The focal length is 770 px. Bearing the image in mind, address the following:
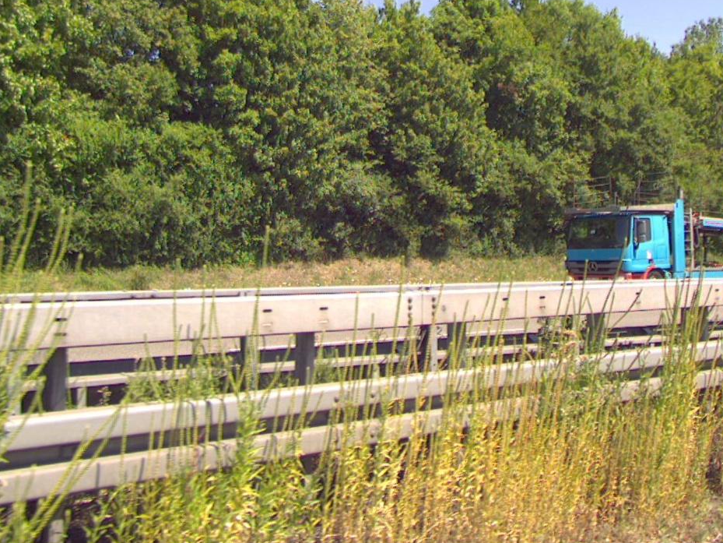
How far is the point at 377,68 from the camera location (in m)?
33.8

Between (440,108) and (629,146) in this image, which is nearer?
(440,108)

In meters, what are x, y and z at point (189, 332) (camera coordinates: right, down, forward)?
(-0.75, 0.25, 3.29)

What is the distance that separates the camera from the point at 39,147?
956 inches

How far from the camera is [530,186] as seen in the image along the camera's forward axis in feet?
122

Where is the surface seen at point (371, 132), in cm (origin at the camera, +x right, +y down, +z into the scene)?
(42, -599, 3412)

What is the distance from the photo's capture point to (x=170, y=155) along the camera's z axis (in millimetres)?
27280

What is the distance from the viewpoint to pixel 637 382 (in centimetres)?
449

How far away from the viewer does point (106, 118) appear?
25.4 metres

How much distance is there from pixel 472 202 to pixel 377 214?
5281 mm

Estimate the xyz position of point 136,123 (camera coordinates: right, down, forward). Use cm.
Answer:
(-810, -511, 2692)

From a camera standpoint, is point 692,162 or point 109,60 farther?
point 692,162

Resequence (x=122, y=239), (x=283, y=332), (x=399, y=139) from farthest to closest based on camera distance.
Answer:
(x=399, y=139) > (x=122, y=239) > (x=283, y=332)

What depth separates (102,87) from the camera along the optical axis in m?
26.3

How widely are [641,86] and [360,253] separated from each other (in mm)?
19379

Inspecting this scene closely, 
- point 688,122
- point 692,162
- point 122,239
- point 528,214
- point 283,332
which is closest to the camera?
point 283,332

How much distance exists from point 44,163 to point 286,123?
354 inches

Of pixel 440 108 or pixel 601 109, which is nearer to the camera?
pixel 440 108

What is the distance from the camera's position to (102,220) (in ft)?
82.1

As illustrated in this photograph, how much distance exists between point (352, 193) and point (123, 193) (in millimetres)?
9456

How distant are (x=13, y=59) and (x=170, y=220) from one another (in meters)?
7.91

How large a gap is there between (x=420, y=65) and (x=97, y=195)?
594 inches

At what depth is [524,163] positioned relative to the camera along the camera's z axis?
35937 millimetres
